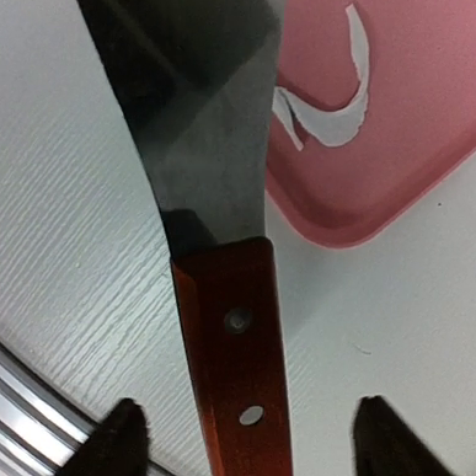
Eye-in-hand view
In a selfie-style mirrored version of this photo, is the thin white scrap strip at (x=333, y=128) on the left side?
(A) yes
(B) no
(A)
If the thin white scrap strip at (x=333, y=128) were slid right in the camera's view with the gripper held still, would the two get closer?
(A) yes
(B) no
(B)
